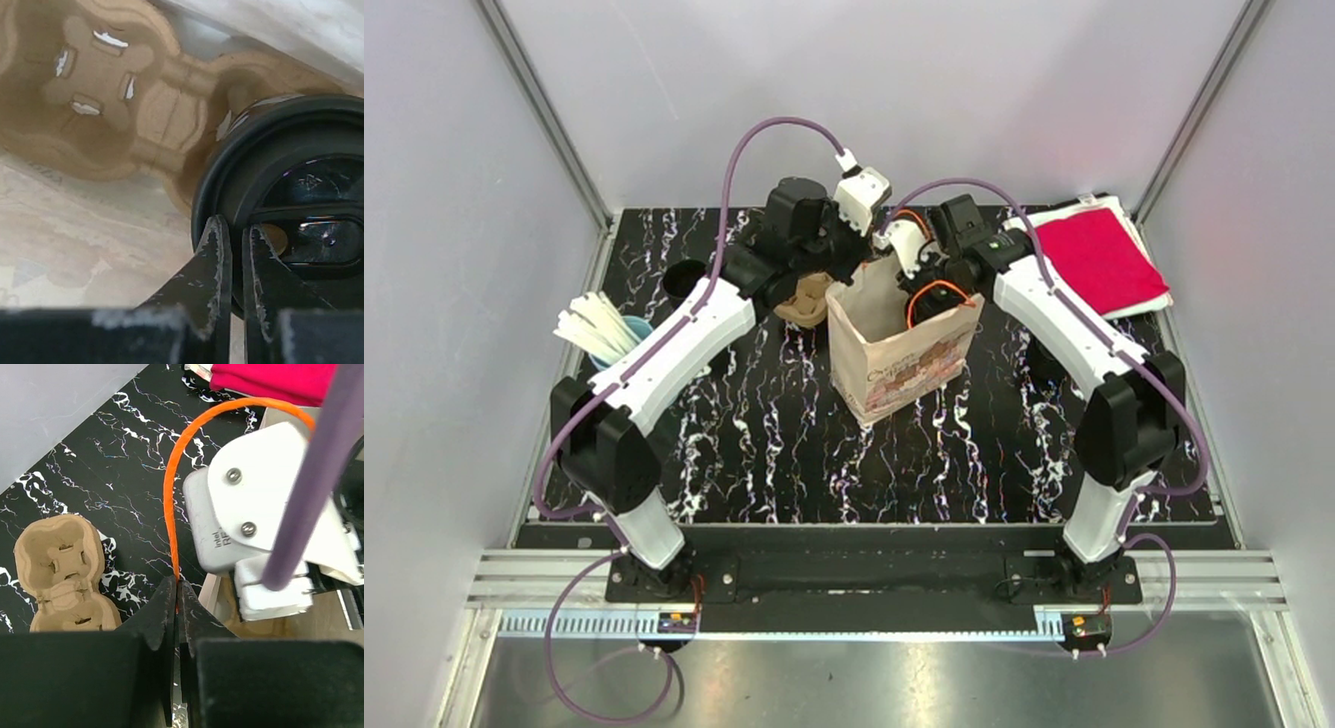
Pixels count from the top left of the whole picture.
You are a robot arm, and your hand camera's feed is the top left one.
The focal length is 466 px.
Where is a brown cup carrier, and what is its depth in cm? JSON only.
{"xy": [84, 82], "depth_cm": 28.9}
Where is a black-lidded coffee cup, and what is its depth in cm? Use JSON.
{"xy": [333, 201], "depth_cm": 14.7}
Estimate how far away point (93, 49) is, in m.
0.283
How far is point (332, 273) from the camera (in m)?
0.153
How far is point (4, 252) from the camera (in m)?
0.190
